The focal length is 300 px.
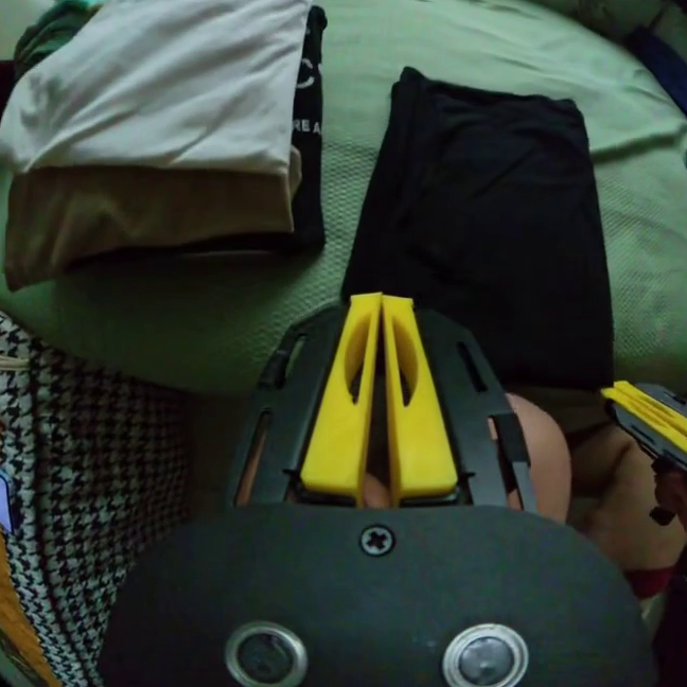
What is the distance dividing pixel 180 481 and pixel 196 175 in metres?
0.821

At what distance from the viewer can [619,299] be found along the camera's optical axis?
323mm

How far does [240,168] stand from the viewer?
0.230 m

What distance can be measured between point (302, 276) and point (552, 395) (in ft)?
1.165

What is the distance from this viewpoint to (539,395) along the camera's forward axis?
327 mm

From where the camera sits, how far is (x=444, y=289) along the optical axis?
1.098 ft

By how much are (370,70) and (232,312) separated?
471mm

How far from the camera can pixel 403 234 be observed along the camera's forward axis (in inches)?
13.47

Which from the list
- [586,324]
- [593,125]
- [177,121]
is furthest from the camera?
[593,125]

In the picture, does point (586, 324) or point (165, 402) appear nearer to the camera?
point (586, 324)

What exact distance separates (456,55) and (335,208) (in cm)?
50.5

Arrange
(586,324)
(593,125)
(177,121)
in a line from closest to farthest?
(177,121)
(586,324)
(593,125)

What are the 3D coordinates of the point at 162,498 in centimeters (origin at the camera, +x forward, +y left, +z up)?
(66.5, 48.8, -41.6)

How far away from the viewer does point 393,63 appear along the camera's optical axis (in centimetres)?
39.2

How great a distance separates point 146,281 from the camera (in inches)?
13.15

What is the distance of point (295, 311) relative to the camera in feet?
1.108

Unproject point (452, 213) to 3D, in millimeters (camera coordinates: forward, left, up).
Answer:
(343, -138, 167)

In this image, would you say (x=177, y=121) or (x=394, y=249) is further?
(x=394, y=249)

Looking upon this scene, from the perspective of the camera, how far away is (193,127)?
206mm

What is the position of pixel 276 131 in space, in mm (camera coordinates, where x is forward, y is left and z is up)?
(232, 69, 194)

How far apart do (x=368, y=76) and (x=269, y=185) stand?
1.123 ft

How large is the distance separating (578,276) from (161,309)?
0.561 meters
